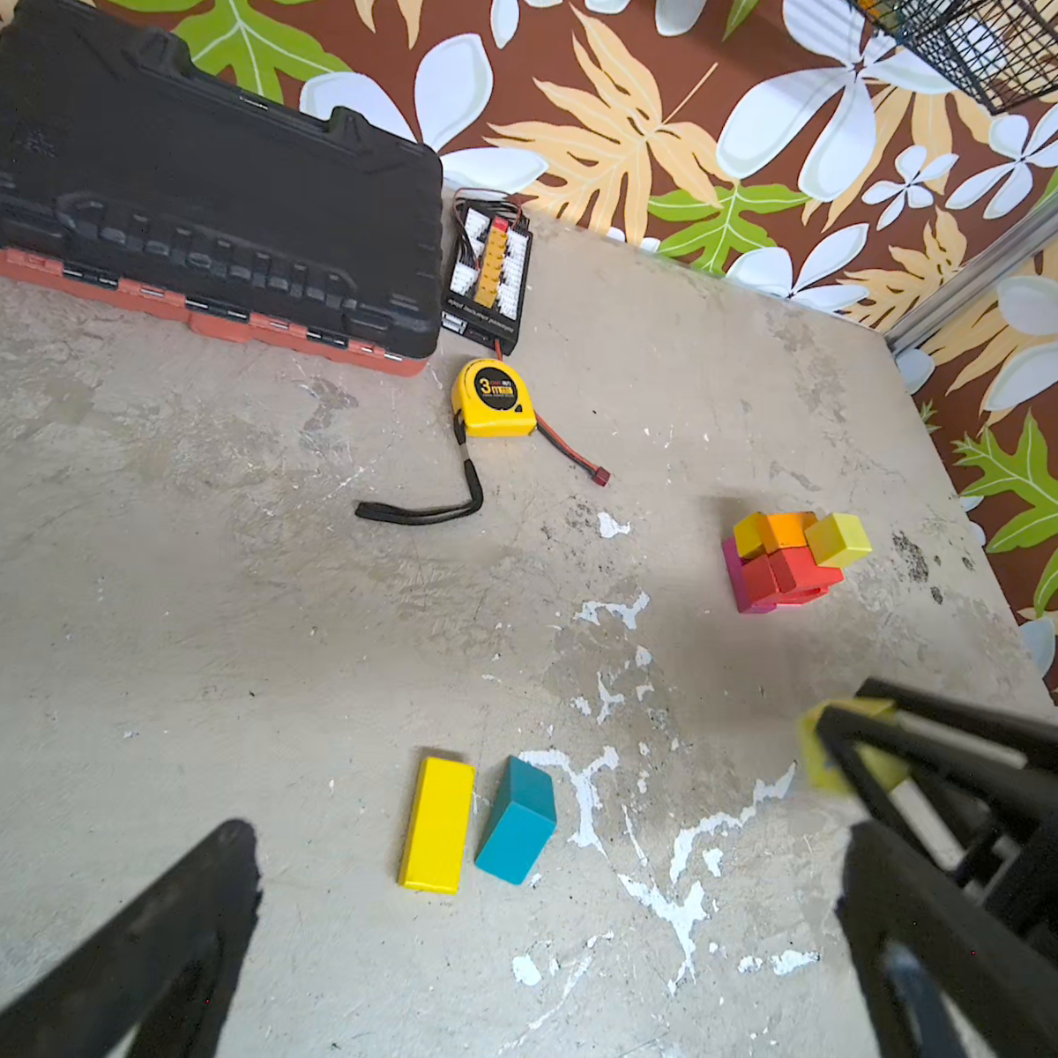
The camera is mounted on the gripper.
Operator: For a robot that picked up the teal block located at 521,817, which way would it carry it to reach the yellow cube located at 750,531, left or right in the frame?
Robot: right
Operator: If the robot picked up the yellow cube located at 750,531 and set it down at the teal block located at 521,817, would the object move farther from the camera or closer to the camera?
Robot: closer
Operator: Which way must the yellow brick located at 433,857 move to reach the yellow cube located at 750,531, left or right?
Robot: right
